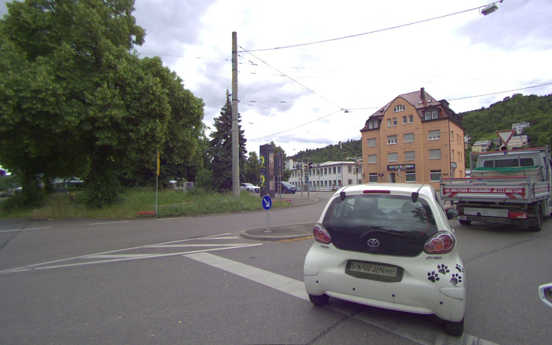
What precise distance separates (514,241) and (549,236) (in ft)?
3.31

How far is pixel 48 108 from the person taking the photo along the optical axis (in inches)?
519

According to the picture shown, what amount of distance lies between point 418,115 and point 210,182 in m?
38.7

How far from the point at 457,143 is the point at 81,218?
61.0 m

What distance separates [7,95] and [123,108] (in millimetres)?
4519

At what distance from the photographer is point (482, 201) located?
9.00 metres

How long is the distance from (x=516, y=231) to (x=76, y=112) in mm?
18117

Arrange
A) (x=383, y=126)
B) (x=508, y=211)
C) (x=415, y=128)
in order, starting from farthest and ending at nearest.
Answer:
(x=383, y=126) → (x=415, y=128) → (x=508, y=211)

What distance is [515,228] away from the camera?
8098mm

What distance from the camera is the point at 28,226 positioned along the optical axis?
10633 millimetres

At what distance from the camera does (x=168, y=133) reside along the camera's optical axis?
1925 cm

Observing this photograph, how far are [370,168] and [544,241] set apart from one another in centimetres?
5123

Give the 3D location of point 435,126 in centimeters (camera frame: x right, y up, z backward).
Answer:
(2696, 787, -4850)

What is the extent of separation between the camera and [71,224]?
436 inches

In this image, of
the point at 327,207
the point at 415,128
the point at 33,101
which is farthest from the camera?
the point at 415,128

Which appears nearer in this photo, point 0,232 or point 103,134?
point 0,232

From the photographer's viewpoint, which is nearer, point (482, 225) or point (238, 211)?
point (482, 225)

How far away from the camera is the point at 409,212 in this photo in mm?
2936

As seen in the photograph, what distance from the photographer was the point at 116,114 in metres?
13.9

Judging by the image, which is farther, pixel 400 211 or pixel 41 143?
pixel 41 143

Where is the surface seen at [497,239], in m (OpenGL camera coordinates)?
(5.40, -1.53, -6.97)

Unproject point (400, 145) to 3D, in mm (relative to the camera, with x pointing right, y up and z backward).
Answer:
(22564, 5126, -52092)

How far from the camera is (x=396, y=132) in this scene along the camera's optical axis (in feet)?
172
